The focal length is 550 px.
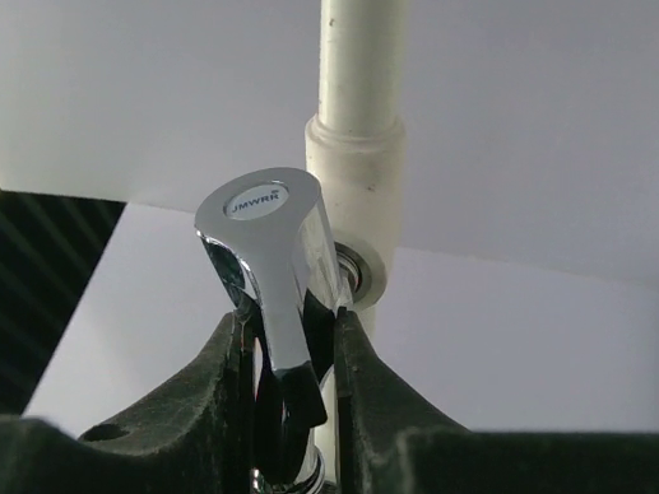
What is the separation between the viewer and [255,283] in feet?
0.361

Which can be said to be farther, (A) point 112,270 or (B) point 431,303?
(A) point 112,270

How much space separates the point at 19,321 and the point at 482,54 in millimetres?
2477

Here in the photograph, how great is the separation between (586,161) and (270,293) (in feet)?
2.135

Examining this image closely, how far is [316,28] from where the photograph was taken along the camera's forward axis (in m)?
0.589

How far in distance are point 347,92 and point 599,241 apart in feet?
2.425

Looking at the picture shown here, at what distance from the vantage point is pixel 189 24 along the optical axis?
620 mm

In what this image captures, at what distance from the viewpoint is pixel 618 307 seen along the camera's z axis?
841 millimetres

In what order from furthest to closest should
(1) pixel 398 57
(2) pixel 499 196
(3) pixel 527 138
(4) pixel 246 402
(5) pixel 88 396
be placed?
(5) pixel 88 396
(2) pixel 499 196
(3) pixel 527 138
(1) pixel 398 57
(4) pixel 246 402

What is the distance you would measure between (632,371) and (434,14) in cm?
57.7

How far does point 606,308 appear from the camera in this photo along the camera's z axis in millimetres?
841

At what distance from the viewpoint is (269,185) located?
125 millimetres

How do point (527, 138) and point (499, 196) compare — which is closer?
point (527, 138)

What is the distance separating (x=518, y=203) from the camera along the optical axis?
76.3cm

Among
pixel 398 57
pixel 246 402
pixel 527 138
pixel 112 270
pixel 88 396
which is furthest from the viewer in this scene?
pixel 112 270

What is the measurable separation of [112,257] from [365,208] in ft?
2.856

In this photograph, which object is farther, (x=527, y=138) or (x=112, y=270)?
(x=112, y=270)

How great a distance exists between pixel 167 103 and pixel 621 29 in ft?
1.774

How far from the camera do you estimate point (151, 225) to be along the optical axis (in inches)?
38.68

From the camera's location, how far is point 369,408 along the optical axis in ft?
0.272

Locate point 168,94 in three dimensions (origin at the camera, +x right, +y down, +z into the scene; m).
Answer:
(-0.214, -0.202, 0.732)

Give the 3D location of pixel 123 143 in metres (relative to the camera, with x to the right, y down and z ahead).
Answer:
(-0.320, -0.160, 0.849)

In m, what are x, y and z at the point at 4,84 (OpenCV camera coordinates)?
(-0.474, -0.237, 0.792)
